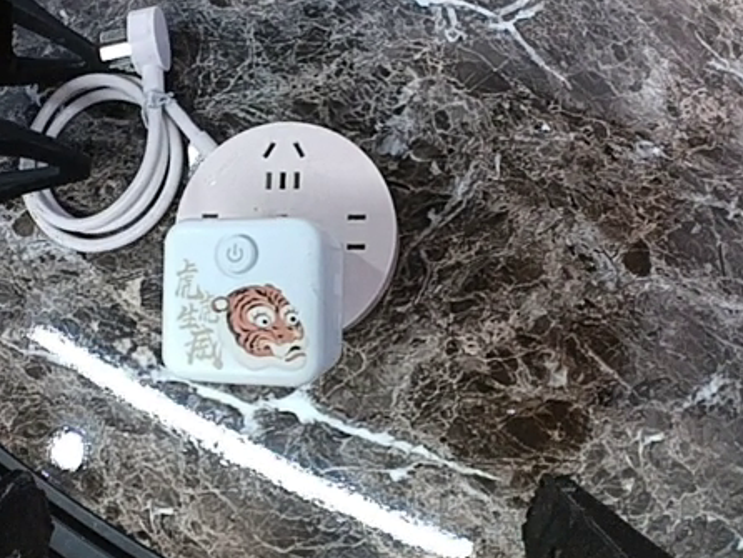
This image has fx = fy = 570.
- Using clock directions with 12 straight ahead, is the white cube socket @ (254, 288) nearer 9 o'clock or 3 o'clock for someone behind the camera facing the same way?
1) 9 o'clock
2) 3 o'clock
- 1
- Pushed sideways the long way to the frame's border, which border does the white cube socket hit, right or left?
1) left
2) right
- 2
